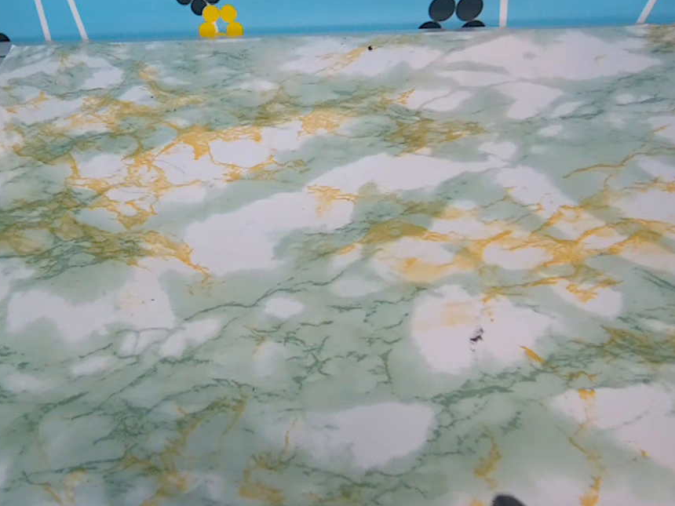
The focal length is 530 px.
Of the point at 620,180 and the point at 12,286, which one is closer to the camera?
the point at 12,286

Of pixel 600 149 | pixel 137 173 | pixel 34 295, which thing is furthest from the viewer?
pixel 600 149

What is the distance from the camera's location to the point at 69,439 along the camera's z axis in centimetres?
20.3

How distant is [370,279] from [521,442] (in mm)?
87

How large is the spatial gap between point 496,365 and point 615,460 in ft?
0.156

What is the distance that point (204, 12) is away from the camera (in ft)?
1.417

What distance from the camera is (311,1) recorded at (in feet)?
1.431

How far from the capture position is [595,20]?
0.476 m

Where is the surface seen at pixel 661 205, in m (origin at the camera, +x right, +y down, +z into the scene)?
(0.159, -0.024, 0.312)

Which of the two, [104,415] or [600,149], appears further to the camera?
[600,149]

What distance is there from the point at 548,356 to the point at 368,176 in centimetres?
12.5

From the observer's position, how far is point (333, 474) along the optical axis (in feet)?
0.685

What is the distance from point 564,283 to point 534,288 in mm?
14

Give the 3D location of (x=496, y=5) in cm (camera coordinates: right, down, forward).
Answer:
(12.3, -18.9, 45.7)

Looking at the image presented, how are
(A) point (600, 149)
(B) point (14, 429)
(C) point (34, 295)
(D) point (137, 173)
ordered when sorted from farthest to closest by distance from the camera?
1. (A) point (600, 149)
2. (D) point (137, 173)
3. (C) point (34, 295)
4. (B) point (14, 429)

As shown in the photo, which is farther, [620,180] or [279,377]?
[620,180]

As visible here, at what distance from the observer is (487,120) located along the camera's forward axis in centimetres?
35.2

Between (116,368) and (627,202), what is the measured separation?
0.268m

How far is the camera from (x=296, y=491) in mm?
203

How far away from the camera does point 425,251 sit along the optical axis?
28.1 centimetres

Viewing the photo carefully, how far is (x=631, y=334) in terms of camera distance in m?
0.260

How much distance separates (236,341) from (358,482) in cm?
7.4

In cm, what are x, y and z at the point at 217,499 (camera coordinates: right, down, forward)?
(-4.6, 8.5, 19.7)
